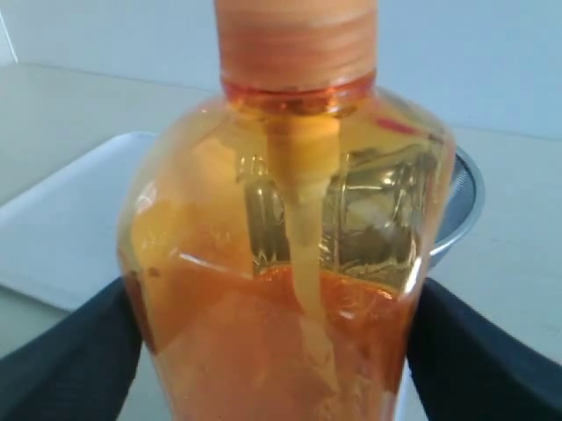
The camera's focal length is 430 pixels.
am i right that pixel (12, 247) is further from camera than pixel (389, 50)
no
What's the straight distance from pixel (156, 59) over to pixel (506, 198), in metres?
0.546
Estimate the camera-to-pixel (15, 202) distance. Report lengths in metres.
0.458
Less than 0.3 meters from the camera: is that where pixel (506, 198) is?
no
